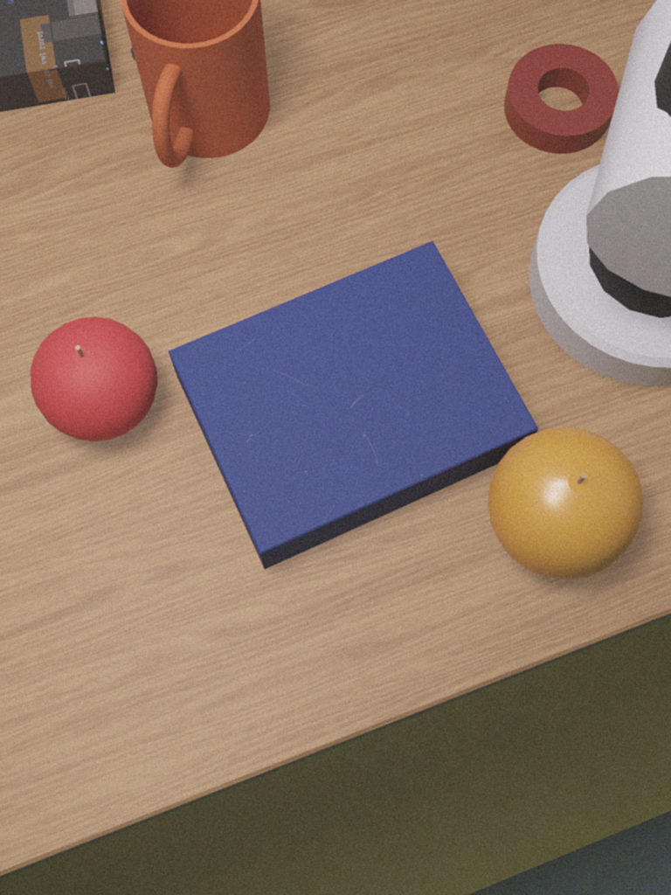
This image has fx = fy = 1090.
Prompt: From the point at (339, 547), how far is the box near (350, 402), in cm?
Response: 8.1 centimetres

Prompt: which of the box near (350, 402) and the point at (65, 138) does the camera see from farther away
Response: The point at (65, 138)

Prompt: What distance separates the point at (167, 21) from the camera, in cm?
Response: 66.4 centimetres

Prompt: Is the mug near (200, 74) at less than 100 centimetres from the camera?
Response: Yep

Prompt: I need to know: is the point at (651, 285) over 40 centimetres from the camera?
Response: Yep

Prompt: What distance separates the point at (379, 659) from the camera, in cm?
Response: 58.3 centimetres

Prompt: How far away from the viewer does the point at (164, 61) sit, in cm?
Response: 60.4 centimetres

